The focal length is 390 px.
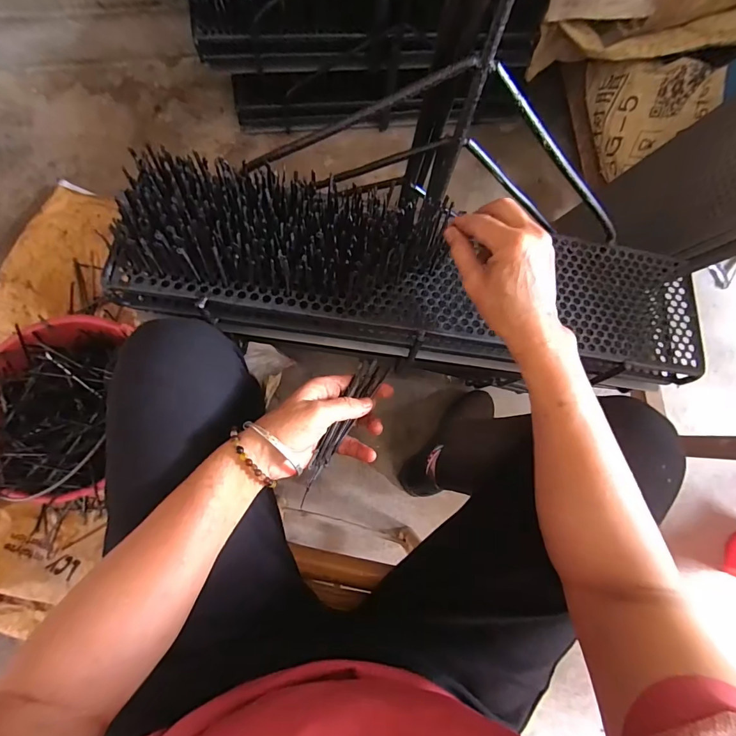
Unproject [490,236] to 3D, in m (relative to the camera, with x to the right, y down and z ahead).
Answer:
(0.097, -0.103, 0.309)

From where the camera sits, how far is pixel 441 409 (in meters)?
0.793

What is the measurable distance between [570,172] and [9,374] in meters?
0.776

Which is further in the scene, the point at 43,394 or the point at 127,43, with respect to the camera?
the point at 127,43

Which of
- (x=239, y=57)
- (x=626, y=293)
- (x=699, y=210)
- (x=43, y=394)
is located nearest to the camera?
(x=626, y=293)

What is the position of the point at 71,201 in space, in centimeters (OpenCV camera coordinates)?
(-60.3, -33.6, 81.6)

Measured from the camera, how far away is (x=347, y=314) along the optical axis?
1.256 feet

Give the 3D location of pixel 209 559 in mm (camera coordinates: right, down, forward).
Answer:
(-127, 155, 312)

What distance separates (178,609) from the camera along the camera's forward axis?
0.292 m

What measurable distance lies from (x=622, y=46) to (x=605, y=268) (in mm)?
582

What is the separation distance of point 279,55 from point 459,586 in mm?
882

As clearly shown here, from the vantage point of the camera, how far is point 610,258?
1.459 feet

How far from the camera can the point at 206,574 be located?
31.3cm

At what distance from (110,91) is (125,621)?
1.052 meters

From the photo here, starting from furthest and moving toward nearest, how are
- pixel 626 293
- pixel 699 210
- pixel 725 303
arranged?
1. pixel 725 303
2. pixel 699 210
3. pixel 626 293

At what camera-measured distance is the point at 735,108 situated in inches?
17.98

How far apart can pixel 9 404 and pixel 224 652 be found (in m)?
0.507

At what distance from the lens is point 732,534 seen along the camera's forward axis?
83.7cm

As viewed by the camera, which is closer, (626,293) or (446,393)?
(626,293)

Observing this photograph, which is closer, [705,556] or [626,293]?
[626,293]

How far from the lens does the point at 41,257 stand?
2.483 ft

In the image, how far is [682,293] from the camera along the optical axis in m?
0.439

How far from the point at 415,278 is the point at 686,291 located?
314 millimetres
